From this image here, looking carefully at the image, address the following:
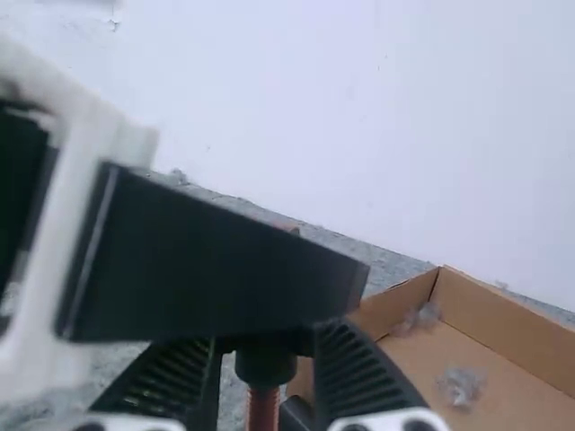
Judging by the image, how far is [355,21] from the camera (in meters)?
0.460

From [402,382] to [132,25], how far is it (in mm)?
638

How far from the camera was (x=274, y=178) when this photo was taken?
573mm

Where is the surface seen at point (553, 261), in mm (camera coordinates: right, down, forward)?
(287, 52, 433)

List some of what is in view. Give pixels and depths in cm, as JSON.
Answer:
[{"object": "sleeve", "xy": [265, 364], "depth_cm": 11.8}]

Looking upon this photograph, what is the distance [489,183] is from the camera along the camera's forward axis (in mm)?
442

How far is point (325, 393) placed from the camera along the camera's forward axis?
0.279 ft

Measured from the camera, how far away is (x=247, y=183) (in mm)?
597

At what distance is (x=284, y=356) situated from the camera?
119 mm

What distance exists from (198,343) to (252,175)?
49.9 centimetres

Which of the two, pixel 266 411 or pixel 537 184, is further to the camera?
pixel 537 184

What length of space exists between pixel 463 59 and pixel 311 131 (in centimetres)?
19.0

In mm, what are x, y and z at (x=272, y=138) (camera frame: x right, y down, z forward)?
(-15, -101, 555)

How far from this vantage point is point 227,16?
528 mm

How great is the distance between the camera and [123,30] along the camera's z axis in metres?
0.598

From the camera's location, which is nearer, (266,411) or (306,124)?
(266,411)

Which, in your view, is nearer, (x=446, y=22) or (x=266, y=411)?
(x=266, y=411)

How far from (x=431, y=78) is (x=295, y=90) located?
0.166 metres
